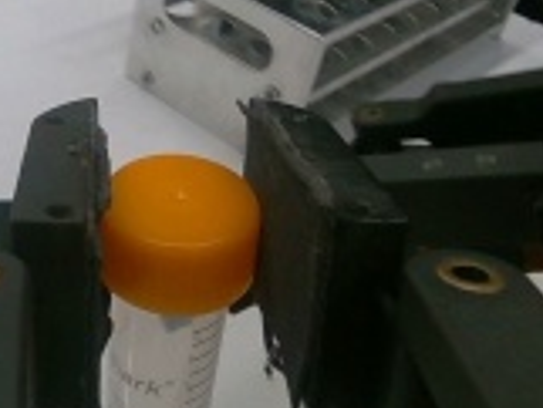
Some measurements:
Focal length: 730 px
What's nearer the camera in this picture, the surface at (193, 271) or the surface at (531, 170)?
surface at (193, 271)
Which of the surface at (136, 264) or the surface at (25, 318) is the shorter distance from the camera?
surface at (25, 318)
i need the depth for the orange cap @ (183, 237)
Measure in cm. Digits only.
8.9
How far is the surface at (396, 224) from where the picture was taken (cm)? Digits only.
8.0
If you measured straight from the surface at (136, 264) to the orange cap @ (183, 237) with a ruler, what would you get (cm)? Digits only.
0.7
